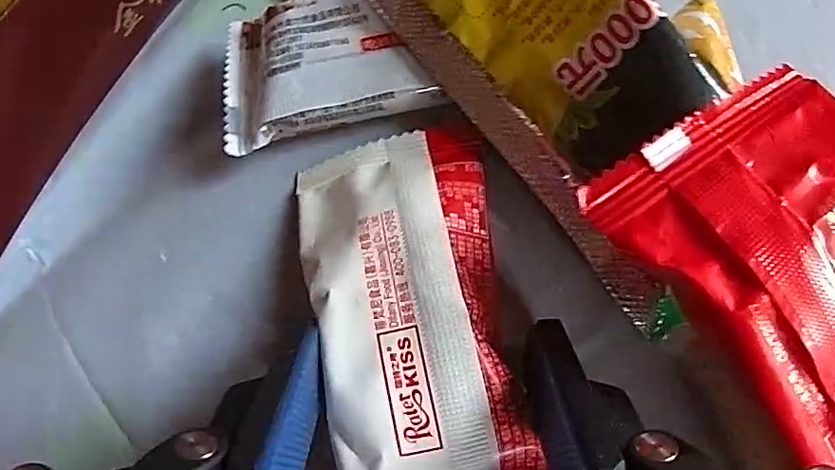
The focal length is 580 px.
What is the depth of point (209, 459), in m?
0.072
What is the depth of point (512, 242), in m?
0.138
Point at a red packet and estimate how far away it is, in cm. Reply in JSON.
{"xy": [788, 239], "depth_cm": 9.1}
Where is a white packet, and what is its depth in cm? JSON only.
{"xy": [319, 64], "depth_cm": 14.8}
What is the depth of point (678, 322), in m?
0.115
